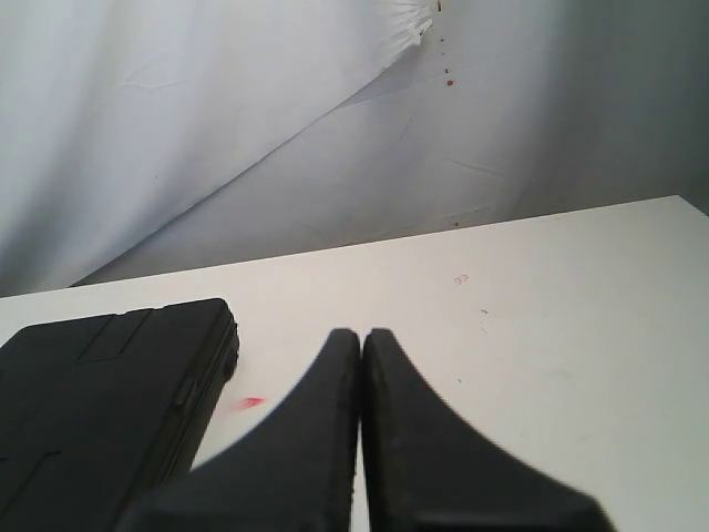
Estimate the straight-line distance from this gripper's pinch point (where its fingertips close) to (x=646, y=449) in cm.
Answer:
32.1

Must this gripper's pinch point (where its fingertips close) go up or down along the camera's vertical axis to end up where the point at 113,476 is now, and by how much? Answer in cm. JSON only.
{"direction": "down", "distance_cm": 10.9}

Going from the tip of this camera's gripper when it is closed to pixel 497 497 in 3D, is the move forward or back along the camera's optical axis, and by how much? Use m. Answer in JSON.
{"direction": "back", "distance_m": 0.065}

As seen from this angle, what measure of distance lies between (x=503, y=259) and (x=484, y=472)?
581mm

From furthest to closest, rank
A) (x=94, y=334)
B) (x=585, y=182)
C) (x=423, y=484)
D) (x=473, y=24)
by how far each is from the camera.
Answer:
(x=585, y=182) > (x=473, y=24) > (x=94, y=334) > (x=423, y=484)

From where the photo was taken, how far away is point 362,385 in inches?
4.03

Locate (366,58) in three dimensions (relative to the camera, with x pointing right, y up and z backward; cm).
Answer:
(2.0, 28.1, -82.6)

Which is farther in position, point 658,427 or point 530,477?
point 658,427

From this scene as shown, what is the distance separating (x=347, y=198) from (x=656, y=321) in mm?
558

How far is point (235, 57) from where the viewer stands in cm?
83.0

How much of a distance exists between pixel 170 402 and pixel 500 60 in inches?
27.01

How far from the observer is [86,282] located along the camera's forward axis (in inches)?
41.75

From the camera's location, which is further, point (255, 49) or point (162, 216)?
point (162, 216)

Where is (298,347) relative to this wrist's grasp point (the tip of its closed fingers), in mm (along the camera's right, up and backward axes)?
(-55, -68, -417)

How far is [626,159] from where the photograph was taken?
2.914 feet

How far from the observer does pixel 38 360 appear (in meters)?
0.48

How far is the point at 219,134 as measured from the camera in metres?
0.89

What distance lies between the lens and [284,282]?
0.67 metres

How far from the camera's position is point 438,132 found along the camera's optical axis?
0.88 meters

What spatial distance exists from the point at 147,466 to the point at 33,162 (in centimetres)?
74.9

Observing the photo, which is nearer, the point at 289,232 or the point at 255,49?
the point at 255,49

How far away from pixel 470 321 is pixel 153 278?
0.45 m

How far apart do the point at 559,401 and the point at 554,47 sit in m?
0.60

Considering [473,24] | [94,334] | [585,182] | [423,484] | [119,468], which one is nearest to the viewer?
[423,484]

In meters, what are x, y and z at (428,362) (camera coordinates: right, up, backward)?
(0.065, -0.103, -0.477)

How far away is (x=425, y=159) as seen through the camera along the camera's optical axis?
902mm

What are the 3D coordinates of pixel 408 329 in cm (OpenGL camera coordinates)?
(5.4, -8.3, -53.0)
